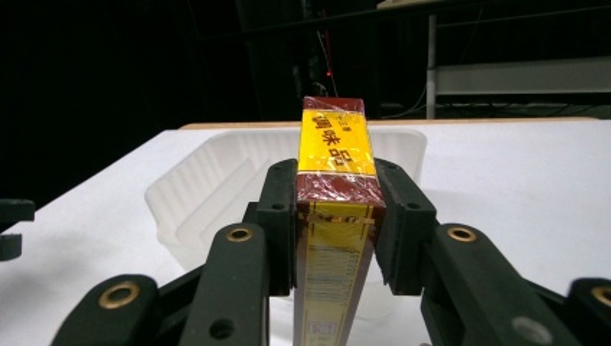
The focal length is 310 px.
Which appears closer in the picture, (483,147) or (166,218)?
(166,218)

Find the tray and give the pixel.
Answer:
(216, 188)

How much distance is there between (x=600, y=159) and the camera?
329 mm

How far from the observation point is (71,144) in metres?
1.08

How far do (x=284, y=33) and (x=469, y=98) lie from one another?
1225mm

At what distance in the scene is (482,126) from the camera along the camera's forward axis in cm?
43.4

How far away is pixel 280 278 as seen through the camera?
79 millimetres

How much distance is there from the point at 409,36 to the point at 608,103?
104.5 centimetres

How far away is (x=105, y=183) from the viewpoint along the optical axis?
0.54 metres

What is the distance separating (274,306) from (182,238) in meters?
0.10

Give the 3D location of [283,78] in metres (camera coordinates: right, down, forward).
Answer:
(-0.114, -0.494, 1.644)

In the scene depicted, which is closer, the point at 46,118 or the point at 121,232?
the point at 121,232

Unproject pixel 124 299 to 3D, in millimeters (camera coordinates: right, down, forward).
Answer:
(-32, 23, 55)

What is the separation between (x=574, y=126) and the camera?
0.39 meters

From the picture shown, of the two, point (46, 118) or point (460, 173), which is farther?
point (46, 118)

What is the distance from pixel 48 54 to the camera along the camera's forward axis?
100.7 centimetres

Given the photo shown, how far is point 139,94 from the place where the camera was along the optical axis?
1.31 metres

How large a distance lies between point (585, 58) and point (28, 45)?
207.6 cm

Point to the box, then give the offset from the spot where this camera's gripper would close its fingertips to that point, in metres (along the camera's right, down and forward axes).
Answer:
[333, 195], offset (-0.001, -0.001, -0.031)
